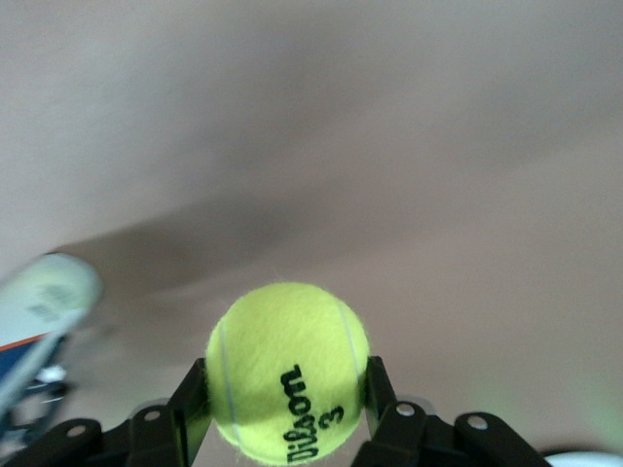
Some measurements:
What is the distance between pixel <23, 281> and pixel <373, 348>, measured point to point? Report lengths in cm.
36.1
Which is nearer to us in this shot, pixel <574, 297> or pixel <498, 451>?
pixel <498, 451>
What distance separates pixel <95, 360> from the camera? Report lengths in cm.
50.1
Pixel <455, 40> is how far from the camera? Report lengths in cm.
24.3
In this picture, how far from the camera is pixel <494, 340>? Report lengths in cm.
40.5
Please compute the straight-line distance between pixel <494, 340> and pixel <455, 40>. Report lengths in cm.
30.8
Estimate depth: pixel <23, 281>. Report lengths in cm.
35.0
